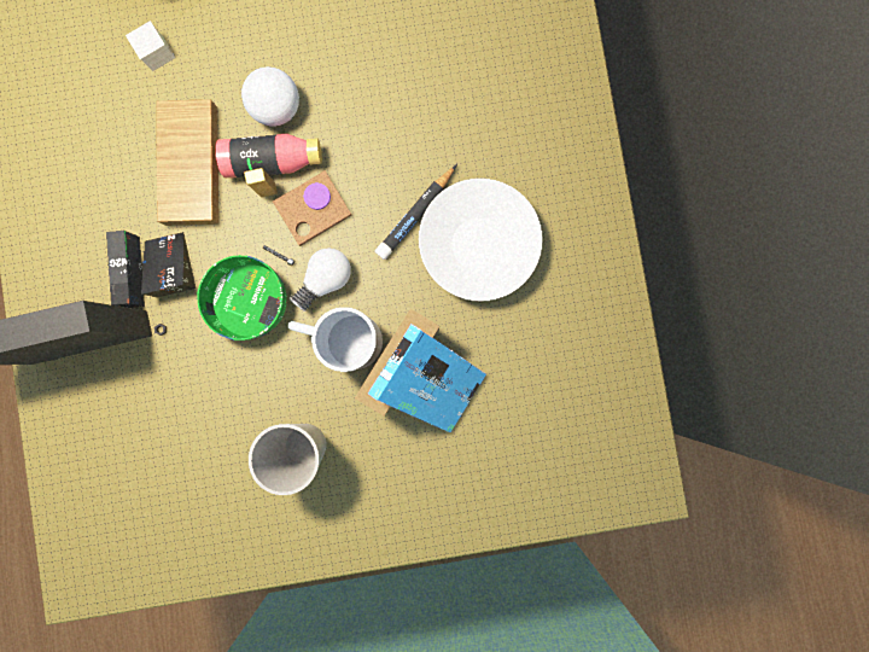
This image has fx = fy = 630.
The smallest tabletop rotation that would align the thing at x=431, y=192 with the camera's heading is 40°.
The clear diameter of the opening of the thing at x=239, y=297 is 9.7 cm.
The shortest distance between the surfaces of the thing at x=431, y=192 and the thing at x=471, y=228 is 2.1 cm.
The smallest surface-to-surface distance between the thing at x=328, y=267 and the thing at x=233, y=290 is 0.6 cm.
